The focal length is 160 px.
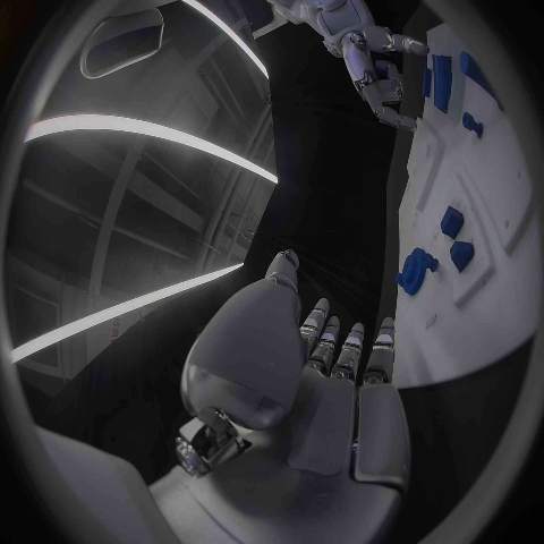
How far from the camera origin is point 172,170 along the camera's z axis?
186.1 centimetres

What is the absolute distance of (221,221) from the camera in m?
2.45

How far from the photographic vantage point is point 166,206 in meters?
1.84

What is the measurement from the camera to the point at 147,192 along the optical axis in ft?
5.12
